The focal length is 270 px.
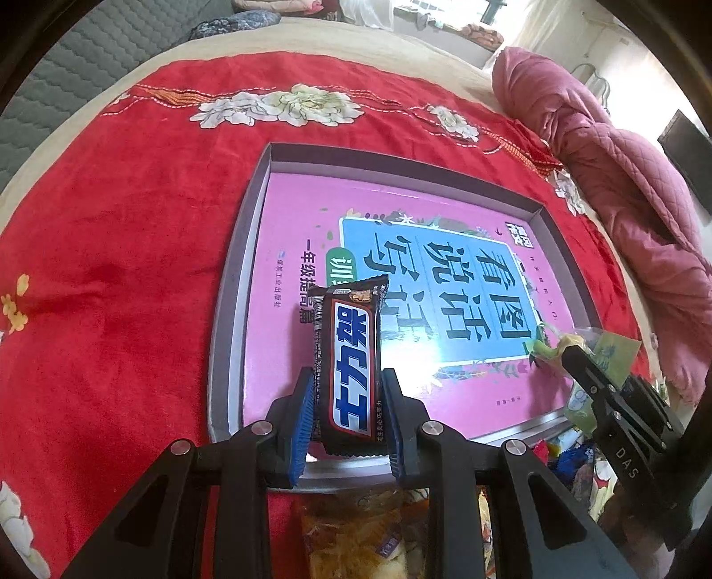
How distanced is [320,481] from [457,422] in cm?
8.9

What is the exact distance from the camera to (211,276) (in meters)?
0.153

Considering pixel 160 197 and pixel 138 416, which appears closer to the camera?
pixel 138 416

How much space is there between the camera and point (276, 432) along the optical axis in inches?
2.90

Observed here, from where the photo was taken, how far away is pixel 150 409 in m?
0.109

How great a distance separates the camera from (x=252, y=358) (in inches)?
5.33

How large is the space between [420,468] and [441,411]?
9.1cm

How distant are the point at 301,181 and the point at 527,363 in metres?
0.230

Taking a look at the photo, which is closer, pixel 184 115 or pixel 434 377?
pixel 434 377

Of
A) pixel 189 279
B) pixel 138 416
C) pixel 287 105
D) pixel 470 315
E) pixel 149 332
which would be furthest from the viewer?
pixel 287 105

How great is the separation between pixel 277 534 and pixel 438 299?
0.567ft

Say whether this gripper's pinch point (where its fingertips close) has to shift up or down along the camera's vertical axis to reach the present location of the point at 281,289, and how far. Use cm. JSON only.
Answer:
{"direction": "up", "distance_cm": 4.4}

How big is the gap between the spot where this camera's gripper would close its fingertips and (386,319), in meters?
0.049

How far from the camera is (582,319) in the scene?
0.200m

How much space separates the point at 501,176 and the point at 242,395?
38.5cm

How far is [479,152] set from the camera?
1.042 feet

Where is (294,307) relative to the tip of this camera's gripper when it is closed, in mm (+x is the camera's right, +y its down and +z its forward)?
(-32, -34, 25)

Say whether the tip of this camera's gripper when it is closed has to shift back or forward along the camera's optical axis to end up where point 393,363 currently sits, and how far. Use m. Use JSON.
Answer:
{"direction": "forward", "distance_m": 0.022}

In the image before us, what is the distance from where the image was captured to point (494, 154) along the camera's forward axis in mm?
329

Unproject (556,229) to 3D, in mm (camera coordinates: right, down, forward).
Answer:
(229, -85, 235)

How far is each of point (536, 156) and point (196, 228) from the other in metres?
0.540

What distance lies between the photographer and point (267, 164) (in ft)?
0.616

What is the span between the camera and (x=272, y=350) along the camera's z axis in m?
0.140

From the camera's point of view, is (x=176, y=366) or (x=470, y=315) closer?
(x=176, y=366)

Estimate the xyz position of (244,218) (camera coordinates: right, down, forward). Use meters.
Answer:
(-0.063, -0.051, 0.147)

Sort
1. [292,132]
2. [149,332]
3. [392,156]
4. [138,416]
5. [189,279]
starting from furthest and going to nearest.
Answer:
[292,132], [392,156], [189,279], [149,332], [138,416]

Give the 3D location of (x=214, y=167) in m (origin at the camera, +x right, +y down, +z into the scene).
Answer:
(-0.115, -0.117, 0.192)
